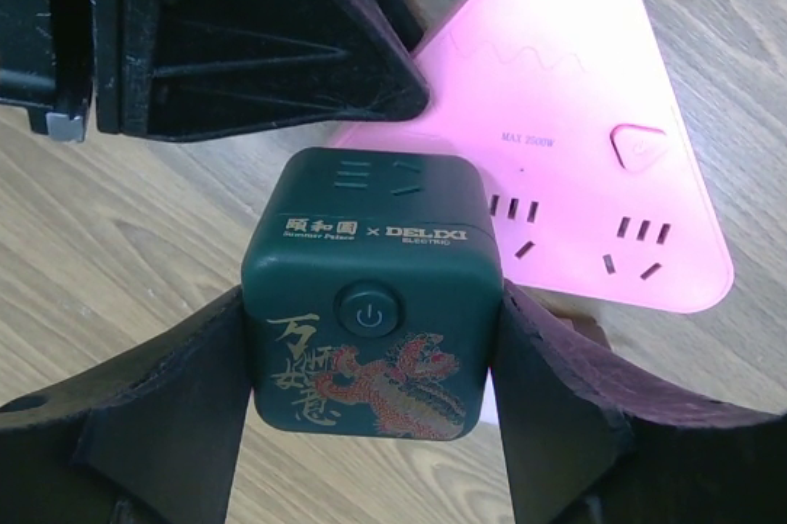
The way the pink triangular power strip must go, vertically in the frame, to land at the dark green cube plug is down.
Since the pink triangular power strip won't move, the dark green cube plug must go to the right in the image to meet it.
